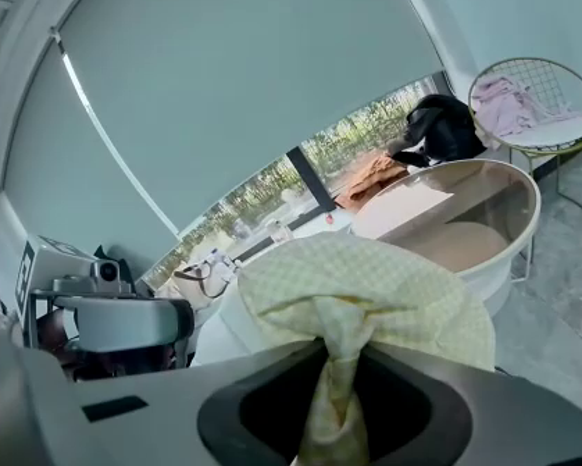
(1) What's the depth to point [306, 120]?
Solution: 933 mm
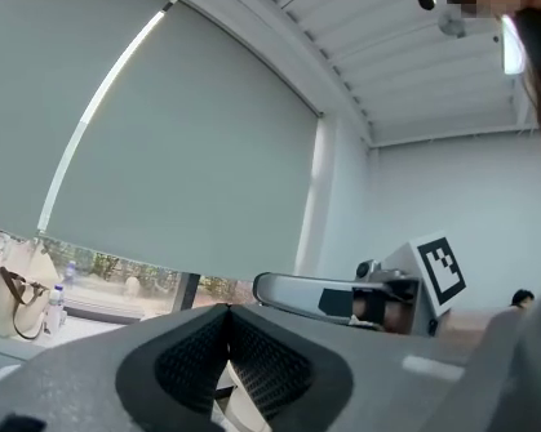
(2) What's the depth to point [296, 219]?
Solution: 1755 mm
